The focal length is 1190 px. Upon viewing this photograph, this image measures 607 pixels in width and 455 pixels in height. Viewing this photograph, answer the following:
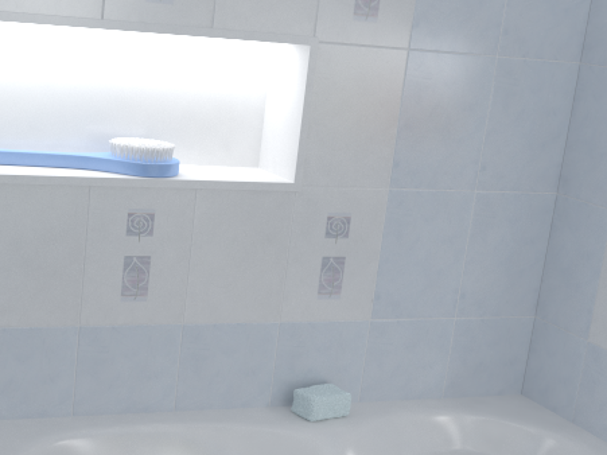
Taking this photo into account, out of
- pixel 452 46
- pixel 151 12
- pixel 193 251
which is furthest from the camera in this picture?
pixel 452 46

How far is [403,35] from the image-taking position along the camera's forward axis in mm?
2862

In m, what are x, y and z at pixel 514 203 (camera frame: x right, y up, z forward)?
(0.53, 0.06, 3.12)

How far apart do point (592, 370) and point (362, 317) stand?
588 millimetres

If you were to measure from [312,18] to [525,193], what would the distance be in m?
0.77

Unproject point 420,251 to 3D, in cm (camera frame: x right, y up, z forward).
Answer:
(29, -6, 302)

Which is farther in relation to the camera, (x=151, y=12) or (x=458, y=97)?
(x=458, y=97)

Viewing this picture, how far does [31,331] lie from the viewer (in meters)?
2.60

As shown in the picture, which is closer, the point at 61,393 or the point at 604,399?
the point at 61,393

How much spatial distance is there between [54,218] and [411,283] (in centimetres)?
95

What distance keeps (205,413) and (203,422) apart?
0.05m

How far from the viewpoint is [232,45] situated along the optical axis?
288cm

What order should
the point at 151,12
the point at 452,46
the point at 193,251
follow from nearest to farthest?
the point at 151,12 < the point at 193,251 < the point at 452,46

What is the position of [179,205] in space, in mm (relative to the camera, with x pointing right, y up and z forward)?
(-281, 50, 2698)

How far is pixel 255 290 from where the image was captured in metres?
2.84

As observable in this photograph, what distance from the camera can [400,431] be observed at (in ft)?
9.76

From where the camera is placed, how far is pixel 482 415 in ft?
10.1

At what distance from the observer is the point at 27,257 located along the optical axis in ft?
8.39

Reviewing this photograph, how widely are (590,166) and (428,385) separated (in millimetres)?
683

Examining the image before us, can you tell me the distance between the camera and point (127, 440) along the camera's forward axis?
2677 millimetres

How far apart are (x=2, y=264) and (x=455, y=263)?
1.17 meters

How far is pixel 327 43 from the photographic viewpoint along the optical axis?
278cm

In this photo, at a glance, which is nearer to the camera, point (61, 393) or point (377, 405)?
point (61, 393)
